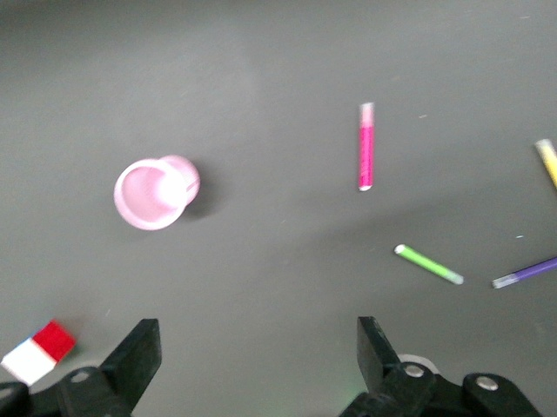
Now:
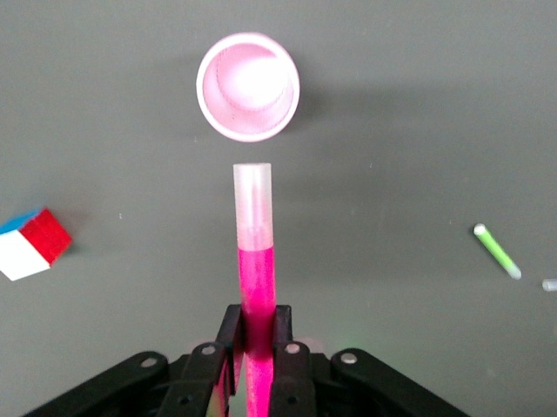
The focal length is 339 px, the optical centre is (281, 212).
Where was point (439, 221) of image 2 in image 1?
[361, 251]
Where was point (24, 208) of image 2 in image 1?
[38, 324]
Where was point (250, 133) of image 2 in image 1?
[162, 221]
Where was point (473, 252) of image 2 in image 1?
[408, 270]
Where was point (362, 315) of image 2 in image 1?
[337, 356]
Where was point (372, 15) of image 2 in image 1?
[237, 122]
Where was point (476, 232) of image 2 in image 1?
[397, 251]
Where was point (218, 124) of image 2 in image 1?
[139, 221]
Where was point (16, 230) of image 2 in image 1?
[29, 339]
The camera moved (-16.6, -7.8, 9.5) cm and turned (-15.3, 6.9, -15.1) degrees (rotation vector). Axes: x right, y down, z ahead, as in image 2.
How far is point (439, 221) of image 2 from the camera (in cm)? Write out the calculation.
Same point in image 1: (361, 251)
Lens distortion: small
Without the rotation = (361, 251) rotated by (15.3, -6.9, 15.1) degrees = (318, 175)
Disparity in x = 318 − 439 = -121 px
Pixels from centre = 318 − 281 = 37 px
Depth = (focal length × move right − pixels from centre × move ahead) ÷ disparity = (339 × (-16.6) − 37 × 9.5) ÷ (-121) = (-5627.4 − 351.5) ÷ (-121) = -5978.9 ÷ (-121) = 49.4 cm
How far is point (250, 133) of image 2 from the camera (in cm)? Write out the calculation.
Same point in image 1: (162, 221)
Lens distortion: small
Without the rotation = (162, 221) rotated by (15.3, -6.9, 15.1) degrees = (122, 87)
Disparity in x = 122 − 250 = -128 px
Pixels from centre = 122 − 281 = -159 px
Depth = (focal length × move right − pixels from centre × move ahead) ÷ disparity = (339 × (-16.6) − (-159) × 9.5) ÷ (-128) = (-5627.4 − (-1510.5)) ÷ (-128) = -4116.9 ÷ (-128) = 32.2 cm
